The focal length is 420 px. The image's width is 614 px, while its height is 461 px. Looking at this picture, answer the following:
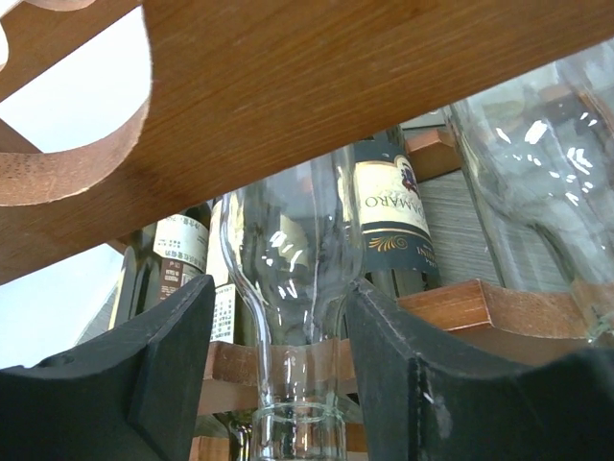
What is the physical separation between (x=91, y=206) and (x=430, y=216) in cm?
29.1

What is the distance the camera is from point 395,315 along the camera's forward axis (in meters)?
0.10

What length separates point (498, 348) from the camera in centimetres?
12.6

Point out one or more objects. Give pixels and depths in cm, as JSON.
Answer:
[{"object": "wine bottle", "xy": [293, 221], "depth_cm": 13.4}]

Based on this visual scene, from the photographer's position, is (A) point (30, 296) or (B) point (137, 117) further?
(A) point (30, 296)

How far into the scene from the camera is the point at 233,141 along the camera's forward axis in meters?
0.07

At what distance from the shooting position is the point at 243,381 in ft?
0.50

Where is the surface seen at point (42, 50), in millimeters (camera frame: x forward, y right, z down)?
(262, -173, -118)

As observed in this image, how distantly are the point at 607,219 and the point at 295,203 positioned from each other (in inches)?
3.50

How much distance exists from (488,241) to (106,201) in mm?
211

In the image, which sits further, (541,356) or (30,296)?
(30,296)

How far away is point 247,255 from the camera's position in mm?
134

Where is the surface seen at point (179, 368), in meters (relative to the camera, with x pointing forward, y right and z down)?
(0.103, -0.032, 0.035)

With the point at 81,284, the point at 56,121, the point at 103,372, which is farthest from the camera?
the point at 81,284

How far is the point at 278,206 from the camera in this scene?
0.14 m

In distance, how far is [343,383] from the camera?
13.7 centimetres

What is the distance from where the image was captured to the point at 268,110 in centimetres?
6.5

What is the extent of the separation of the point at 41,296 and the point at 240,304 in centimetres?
37.3
